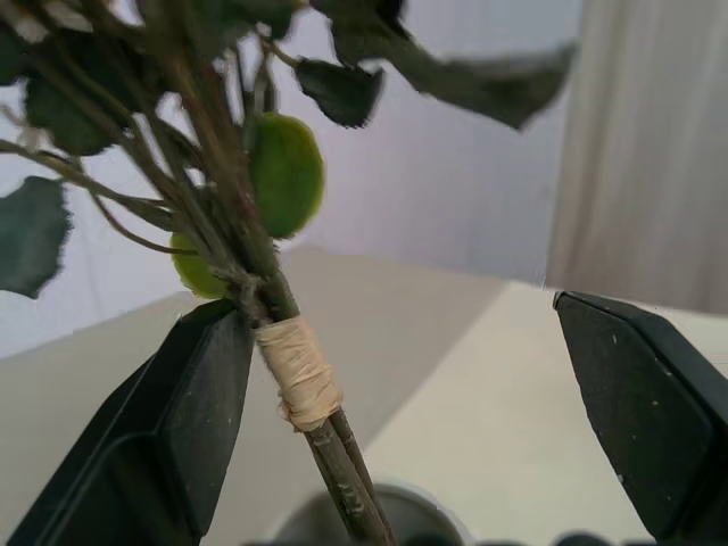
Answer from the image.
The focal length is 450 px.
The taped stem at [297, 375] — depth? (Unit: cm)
9.6 centimeters.
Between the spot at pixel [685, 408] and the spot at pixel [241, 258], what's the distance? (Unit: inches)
3.1 inches.
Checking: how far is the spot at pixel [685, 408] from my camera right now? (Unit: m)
0.062 meters.
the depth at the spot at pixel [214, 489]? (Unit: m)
0.073 meters.
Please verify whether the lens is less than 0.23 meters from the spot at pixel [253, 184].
Yes.
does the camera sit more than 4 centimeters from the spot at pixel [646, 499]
Yes.
